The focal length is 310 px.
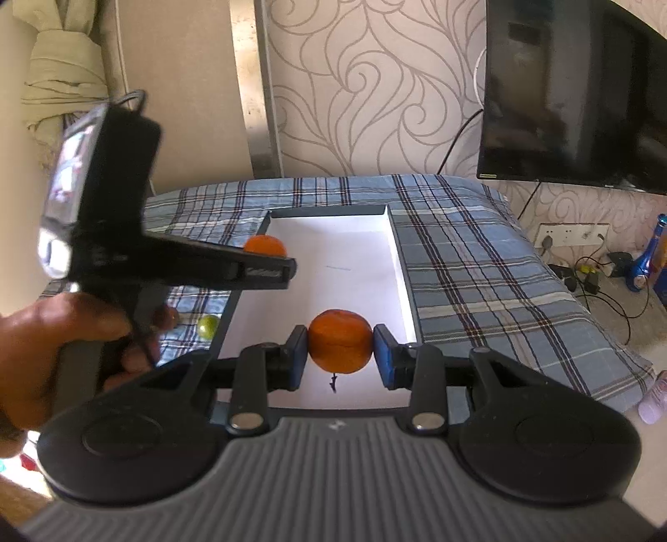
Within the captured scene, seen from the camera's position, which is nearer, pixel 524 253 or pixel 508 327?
pixel 508 327

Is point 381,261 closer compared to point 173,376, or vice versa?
point 173,376

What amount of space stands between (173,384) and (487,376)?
83 mm

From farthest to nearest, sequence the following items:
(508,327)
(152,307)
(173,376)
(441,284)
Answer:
(441,284), (508,327), (152,307), (173,376)

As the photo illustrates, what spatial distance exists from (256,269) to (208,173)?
0.594 m

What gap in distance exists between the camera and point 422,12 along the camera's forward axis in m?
0.486

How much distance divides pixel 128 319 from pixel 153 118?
2.136 ft

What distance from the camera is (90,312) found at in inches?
4.20

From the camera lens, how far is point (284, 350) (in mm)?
98

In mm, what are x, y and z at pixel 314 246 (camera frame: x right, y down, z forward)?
(-31, -14, 416)

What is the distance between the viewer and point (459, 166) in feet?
2.295

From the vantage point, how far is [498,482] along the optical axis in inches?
1.40

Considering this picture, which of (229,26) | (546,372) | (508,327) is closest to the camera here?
(546,372)

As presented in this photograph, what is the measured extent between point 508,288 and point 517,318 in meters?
0.056

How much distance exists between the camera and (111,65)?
46.3 cm

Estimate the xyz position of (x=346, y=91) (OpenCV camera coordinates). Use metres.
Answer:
(0.017, -0.355, 0.603)

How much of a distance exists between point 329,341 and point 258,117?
577mm

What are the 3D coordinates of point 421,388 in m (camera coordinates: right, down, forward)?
(0.020, 0.032, 0.068)

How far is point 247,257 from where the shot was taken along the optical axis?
0.153 m

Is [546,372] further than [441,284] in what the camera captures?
No

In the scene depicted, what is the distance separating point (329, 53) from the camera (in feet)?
1.806

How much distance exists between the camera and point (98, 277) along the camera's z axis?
99 millimetres

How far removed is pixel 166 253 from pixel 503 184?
802mm
